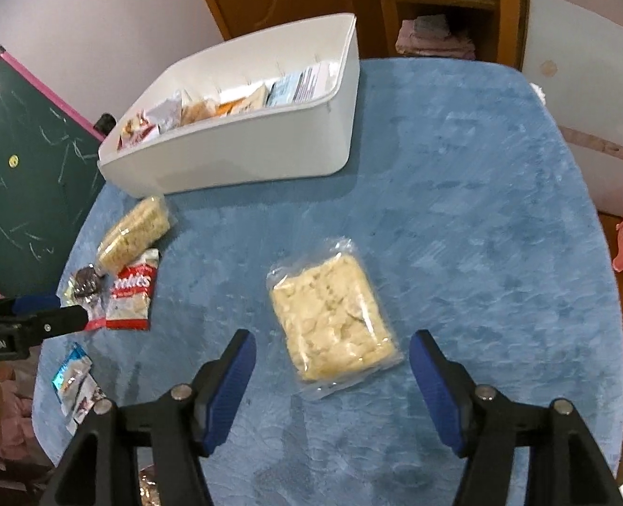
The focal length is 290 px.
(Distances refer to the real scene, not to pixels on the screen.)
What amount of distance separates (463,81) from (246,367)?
385mm

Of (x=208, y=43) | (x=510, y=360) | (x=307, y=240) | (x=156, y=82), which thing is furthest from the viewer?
(x=208, y=43)

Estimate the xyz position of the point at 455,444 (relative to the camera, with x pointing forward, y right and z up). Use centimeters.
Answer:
(5.9, 3.9, -5.3)

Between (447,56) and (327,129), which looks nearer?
(327,129)

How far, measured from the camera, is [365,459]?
0.138 m

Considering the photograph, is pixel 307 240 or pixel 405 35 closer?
pixel 307 240

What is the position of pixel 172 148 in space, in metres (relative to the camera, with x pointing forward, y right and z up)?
(0.234, -0.130, 0.096)

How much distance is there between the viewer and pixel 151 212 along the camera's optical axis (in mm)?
248

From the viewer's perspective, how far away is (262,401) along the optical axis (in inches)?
6.83

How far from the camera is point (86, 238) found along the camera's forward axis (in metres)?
0.344

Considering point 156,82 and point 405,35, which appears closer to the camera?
point 156,82

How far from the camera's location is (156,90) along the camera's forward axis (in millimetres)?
353

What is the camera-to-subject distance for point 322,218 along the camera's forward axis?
23.1 centimetres

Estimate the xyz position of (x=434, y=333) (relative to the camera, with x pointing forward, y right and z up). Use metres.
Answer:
(0.164, 0.076, -0.050)

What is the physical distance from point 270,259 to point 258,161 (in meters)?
0.088

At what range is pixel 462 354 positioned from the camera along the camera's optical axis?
0.152 meters

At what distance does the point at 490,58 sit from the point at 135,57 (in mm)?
1234

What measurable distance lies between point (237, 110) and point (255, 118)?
13.3 centimetres

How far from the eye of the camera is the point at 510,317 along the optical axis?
0.499 ft

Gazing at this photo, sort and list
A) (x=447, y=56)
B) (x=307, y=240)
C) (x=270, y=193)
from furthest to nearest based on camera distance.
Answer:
1. (x=447, y=56)
2. (x=270, y=193)
3. (x=307, y=240)

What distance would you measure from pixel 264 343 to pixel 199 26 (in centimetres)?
154.3

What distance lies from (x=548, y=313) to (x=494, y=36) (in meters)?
0.747

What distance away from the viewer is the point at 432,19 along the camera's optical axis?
0.771m
